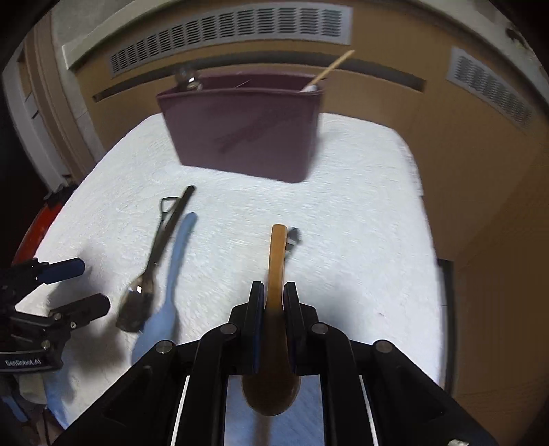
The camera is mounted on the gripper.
[request] I need to know which is nearer the camera, the point at (x=383, y=174) or the point at (x=117, y=355). Reply in plain English.
[reply] For the point at (x=383, y=174) versus the point at (x=117, y=355), closer to the camera is the point at (x=117, y=355).
[request] depth of the maroon utensil holder at (x=243, y=132)
Reply in plain English.
[reply] From the viewpoint of this photo, the maroon utensil holder at (x=243, y=132) is 191 mm away.
[request] distance from camera to the wooden spoon at (x=276, y=260)? Reply in plain English.
[reply] The range from the camera to the wooden spoon at (x=276, y=260) is 148 mm.
[request] distance camera the chopstick at (x=329, y=70)
Reply in plain English.
[reply] The distance between the lens and the chopstick at (x=329, y=70) is 172 mm.
[request] Give the 3D distance separating the point at (x=116, y=149) and the chopstick at (x=329, y=70). Reply in plain English.
[reply] From the point at (x=116, y=149) to the chopstick at (x=329, y=70) it is 406 mm.
